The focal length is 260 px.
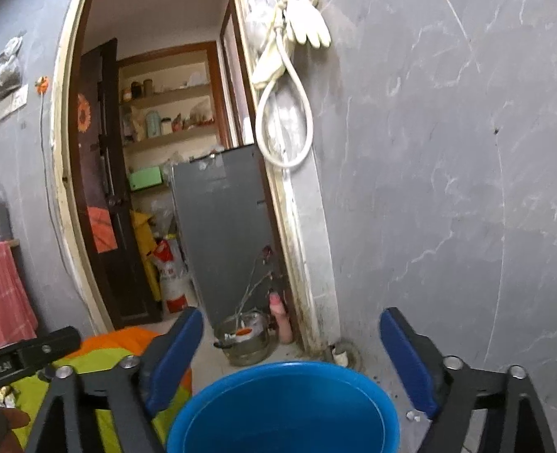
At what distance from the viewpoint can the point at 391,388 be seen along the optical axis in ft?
2.084

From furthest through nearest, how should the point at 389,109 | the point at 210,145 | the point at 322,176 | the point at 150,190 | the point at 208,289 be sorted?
1. the point at 210,145
2. the point at 150,190
3. the point at 208,289
4. the point at 322,176
5. the point at 389,109

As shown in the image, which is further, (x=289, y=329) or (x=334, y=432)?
(x=289, y=329)

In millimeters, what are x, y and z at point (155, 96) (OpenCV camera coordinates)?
(-995, -1057, 1695)

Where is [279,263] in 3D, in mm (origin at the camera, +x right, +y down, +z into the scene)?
(5, 137, 940)

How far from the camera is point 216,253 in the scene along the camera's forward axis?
1.108 metres

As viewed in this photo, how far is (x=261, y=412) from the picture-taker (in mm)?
326

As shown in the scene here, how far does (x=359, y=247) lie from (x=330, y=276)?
224mm

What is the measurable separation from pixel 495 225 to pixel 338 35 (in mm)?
558

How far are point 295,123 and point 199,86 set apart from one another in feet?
4.862

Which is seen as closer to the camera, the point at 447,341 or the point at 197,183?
the point at 447,341

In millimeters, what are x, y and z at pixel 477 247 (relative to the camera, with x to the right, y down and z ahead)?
(331, 31, 331)

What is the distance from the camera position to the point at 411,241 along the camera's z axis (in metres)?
0.485

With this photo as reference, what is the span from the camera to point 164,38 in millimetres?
1581

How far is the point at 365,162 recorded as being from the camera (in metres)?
0.576

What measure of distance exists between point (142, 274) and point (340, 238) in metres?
1.244

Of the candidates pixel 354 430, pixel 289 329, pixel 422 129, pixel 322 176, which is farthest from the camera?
pixel 289 329

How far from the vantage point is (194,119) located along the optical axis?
1868 millimetres

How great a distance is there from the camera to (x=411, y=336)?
0.083 meters

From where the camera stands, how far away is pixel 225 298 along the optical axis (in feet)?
3.685

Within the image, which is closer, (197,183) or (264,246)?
(197,183)

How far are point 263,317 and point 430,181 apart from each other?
84.7 centimetres

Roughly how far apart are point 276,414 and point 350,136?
0.623m
